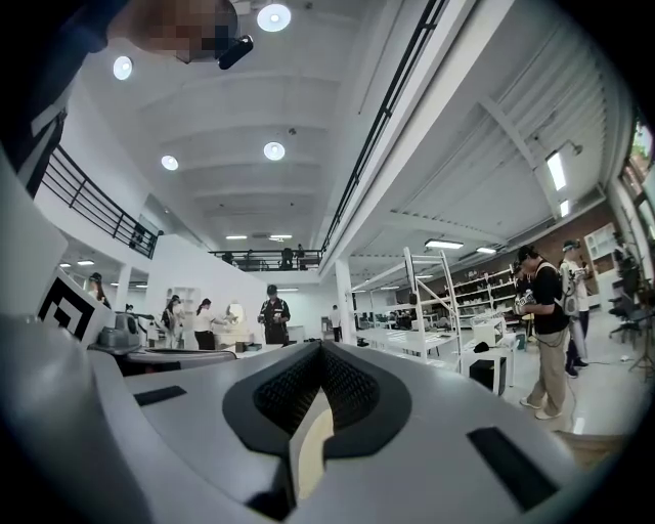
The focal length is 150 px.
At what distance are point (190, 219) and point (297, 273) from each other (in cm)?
592.4

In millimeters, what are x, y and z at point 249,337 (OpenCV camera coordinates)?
(-1820, 1739, 3393)

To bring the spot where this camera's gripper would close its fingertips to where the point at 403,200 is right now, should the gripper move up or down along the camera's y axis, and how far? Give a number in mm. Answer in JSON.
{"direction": "up", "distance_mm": 1049}

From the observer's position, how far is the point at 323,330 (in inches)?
237.41

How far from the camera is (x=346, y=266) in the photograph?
348.0 cm

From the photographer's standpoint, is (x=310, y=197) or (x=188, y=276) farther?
(x=310, y=197)

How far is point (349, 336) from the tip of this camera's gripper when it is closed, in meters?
3.241

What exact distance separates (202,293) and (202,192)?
4.260 metres

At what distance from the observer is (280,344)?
6.965 feet

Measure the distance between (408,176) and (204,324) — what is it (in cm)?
476.4

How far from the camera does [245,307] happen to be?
3.687 meters

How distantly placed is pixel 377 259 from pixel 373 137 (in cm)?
312.3

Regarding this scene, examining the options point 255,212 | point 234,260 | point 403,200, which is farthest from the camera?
point 255,212

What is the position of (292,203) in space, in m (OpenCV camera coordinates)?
(-1.337, -2.717, 6.274)

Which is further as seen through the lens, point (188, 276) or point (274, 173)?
point (274, 173)

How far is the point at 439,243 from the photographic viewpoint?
2639mm

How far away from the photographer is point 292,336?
573.3 centimetres

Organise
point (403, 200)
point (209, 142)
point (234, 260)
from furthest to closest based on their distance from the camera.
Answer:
1. point (234, 260)
2. point (209, 142)
3. point (403, 200)

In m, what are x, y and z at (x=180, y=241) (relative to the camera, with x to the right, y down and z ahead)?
(-4.259, -0.763, 3.608)

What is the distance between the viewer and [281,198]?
5930mm

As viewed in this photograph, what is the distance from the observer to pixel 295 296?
20.387 feet

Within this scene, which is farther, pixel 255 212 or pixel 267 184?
pixel 255 212

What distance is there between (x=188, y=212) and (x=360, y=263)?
7688 mm

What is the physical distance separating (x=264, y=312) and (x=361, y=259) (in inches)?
120.27

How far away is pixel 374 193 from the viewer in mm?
1777

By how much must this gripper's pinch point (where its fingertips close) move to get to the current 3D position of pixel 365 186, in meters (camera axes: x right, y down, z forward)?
(0.551, -1.076, 1.706)

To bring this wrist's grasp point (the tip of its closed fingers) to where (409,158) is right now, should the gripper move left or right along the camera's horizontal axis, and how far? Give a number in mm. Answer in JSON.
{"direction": "right", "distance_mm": 778}
